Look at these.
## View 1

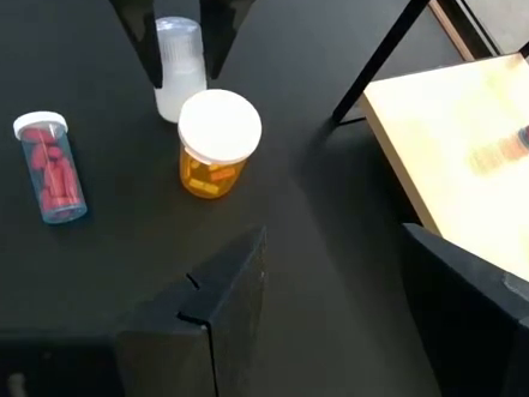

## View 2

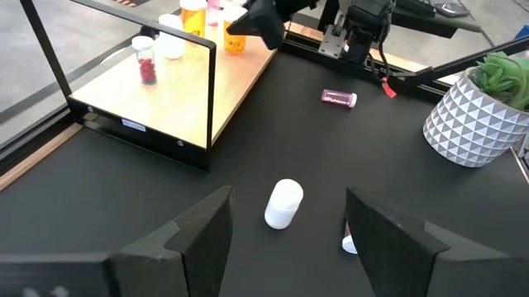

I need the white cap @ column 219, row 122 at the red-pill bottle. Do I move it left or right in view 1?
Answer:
left
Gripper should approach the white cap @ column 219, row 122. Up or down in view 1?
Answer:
up
